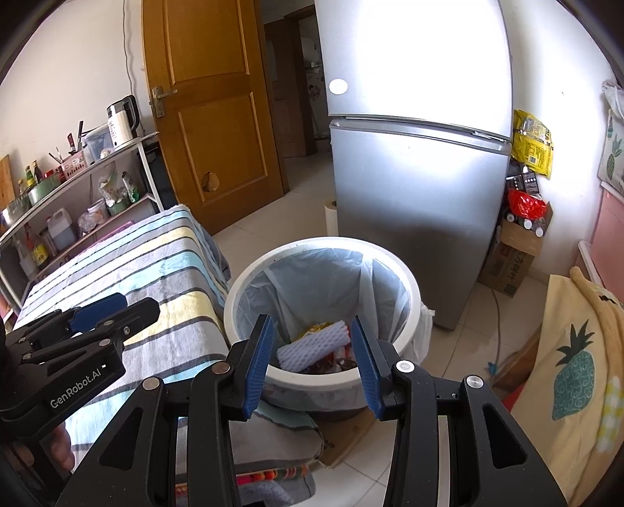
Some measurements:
Q1. Which has the lower depth value, point (x=119, y=212) or point (x=155, y=237)?
A1. point (x=155, y=237)

Q2. Which has the lower depth value, point (x=299, y=438) or point (x=332, y=303)?
A2. point (x=299, y=438)

Q3. Which has the lower depth value, point (x=441, y=302) or point (x=204, y=214)?
A3. point (x=441, y=302)

Q4. What is the distance between the camera and point (x=468, y=261)? Answer in mm. Roughly is fine.
A4. 516 mm

